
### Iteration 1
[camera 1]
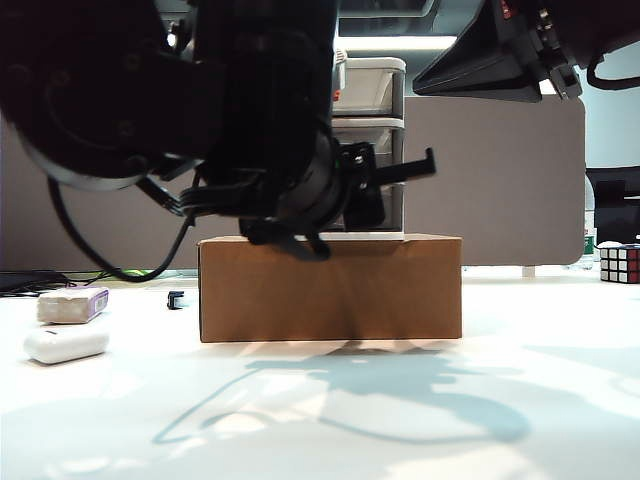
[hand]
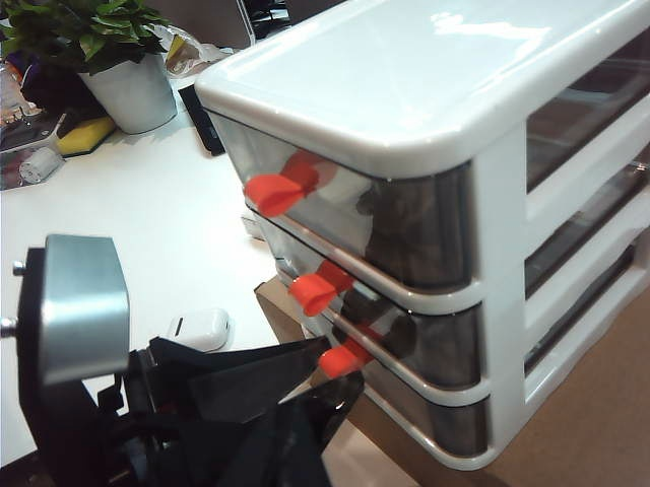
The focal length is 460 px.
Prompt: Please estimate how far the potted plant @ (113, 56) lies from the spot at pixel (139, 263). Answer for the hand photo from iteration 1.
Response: 0.433 m


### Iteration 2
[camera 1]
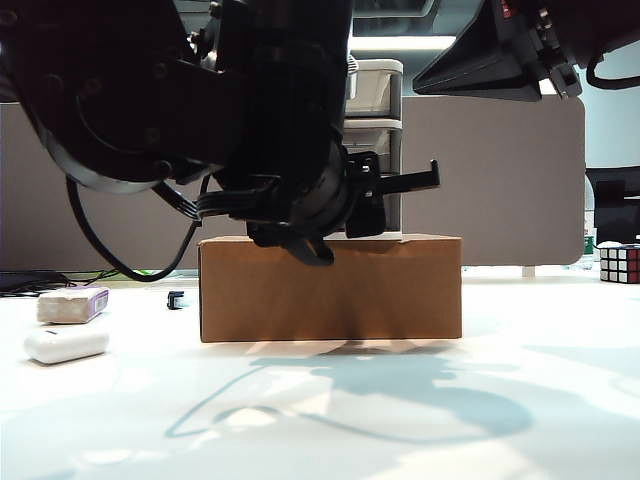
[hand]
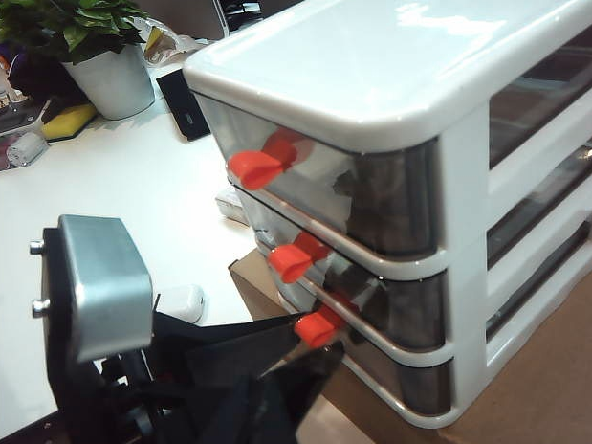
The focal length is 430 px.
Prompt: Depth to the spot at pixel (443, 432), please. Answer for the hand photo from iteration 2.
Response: 0.199 m

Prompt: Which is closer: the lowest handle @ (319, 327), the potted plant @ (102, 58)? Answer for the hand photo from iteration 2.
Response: the lowest handle

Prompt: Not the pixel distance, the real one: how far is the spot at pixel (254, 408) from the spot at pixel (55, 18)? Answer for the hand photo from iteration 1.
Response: 0.813 m

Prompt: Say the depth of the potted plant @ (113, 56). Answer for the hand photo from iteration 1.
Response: 0.782 m

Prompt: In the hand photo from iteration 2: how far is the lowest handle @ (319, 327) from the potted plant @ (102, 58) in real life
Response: 0.790 m

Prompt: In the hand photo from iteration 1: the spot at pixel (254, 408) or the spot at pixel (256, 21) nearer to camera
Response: the spot at pixel (254, 408)

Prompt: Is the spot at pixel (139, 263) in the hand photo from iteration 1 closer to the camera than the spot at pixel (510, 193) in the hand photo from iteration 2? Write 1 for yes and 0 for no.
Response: 0

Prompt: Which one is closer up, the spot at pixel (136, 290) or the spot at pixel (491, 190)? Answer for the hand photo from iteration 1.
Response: the spot at pixel (491, 190)

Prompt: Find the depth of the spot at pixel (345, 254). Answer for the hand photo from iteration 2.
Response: 0.154 m

